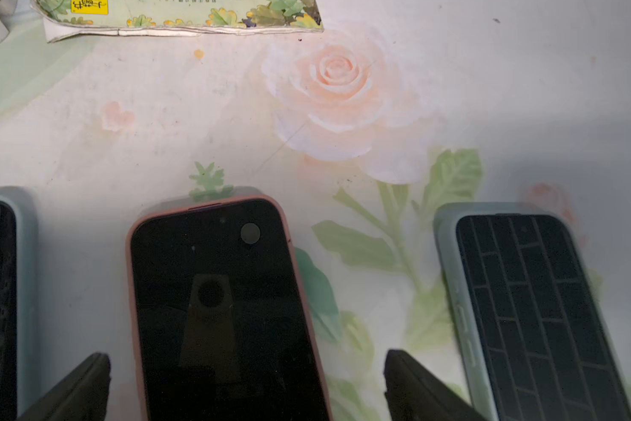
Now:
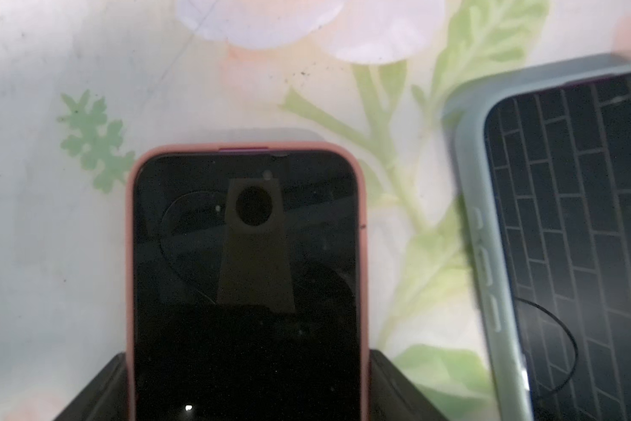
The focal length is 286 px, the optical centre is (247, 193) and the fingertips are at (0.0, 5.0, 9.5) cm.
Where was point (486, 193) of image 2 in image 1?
[459, 270]
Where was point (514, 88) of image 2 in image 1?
[469, 211]
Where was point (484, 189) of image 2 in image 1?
[458, 267]
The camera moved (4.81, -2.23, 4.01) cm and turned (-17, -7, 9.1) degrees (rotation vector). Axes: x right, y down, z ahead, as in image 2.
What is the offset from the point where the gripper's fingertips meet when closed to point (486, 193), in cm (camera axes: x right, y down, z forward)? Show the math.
In image 1: (459, 270)
Lens distortion: small, but non-square pixels can throw off triangulation
Depth by eye ≈ 8.8 cm
Right of the camera = (x - centre x) × depth / focal length = (486 - 247) × 8.8 / 286 = 7.4 cm
Down from the camera = (y - centre y) × depth / focal length = (193 - 193) × 8.8 / 286 = 0.0 cm
Offset = (right, down, depth) - fingertips = (7.4, 0.0, 8.8) - (0.0, 5.0, 9.5) = (7.4, -5.0, -0.7) cm
Would the fingertips close on that exact spot? no
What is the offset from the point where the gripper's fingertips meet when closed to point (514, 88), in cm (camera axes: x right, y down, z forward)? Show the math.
In image 1: (469, 211)
Lens distortion: small, but non-square pixels can throw off triangulation
Depth by eye ≈ 8.8 cm
Right of the camera ≈ 8.3 cm
Down from the camera ≈ -3.0 cm
Offset = (right, down, depth) - fingertips = (8.3, -3.0, 8.8) - (0.0, 5.0, 9.5) = (8.3, -8.0, -0.7) cm
Would the fingertips close on that exact spot? no
